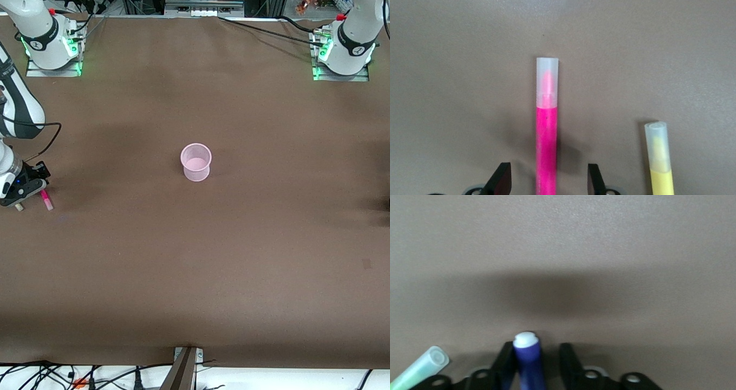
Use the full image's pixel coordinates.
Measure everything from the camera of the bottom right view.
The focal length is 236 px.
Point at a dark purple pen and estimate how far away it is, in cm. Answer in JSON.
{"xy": [530, 367], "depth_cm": 13.9}
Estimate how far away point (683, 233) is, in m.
0.14
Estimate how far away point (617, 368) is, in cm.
15.0
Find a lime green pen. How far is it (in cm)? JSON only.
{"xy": [415, 377], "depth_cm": 15.1}
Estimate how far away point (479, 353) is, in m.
0.15
